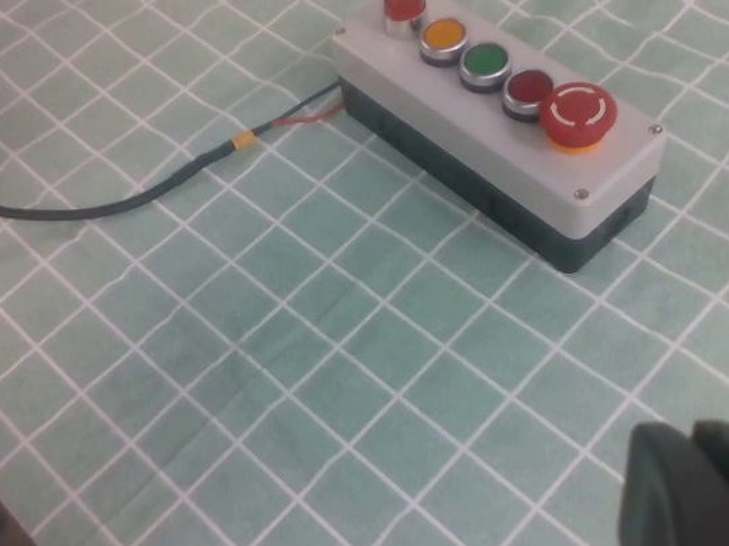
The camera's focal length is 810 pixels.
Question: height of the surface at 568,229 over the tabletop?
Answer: 0.043 m

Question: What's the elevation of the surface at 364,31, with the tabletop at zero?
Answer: 0.066 m

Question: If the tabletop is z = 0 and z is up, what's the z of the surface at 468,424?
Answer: 0.000 m

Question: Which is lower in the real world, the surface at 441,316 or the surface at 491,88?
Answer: the surface at 441,316

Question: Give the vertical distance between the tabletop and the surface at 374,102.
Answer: 0.032 m

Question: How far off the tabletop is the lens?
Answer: 0.404 m

